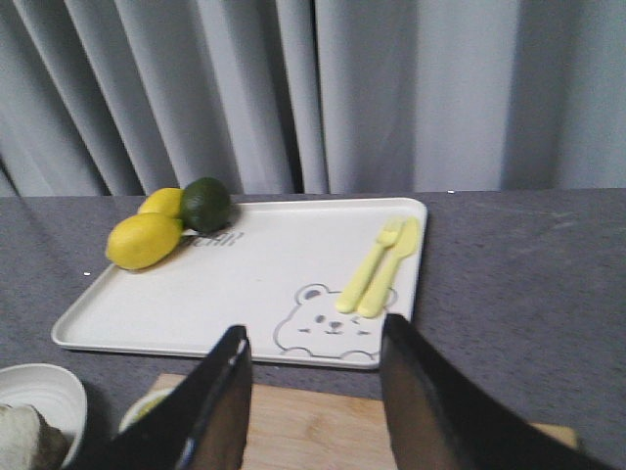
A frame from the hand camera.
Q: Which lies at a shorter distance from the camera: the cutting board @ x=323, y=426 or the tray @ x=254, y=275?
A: the cutting board
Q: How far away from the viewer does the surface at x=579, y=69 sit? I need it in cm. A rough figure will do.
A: approx. 52 cm
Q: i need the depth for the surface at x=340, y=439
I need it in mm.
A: approx. 341 mm
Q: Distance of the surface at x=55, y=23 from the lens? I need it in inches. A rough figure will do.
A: approx. 26 in
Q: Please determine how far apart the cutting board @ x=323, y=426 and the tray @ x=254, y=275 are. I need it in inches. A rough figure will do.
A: approx. 9 in
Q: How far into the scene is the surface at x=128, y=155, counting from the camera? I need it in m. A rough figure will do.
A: approx. 0.79 m
